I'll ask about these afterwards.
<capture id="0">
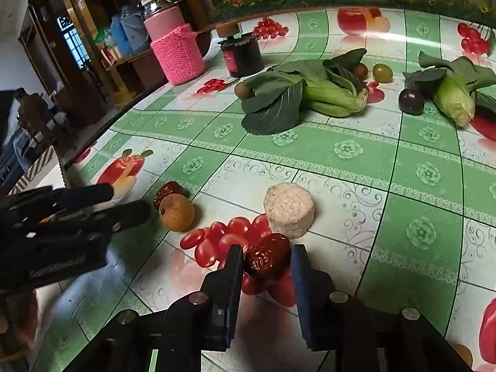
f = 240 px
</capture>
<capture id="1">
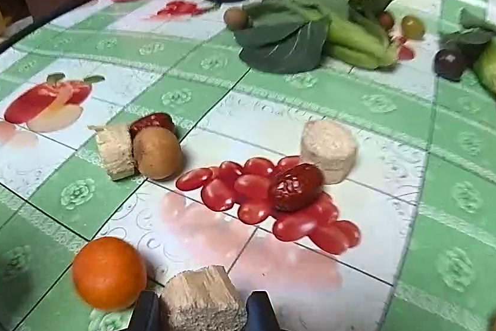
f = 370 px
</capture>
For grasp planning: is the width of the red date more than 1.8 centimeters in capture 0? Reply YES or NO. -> YES
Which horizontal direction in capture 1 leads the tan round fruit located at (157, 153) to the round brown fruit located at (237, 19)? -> right
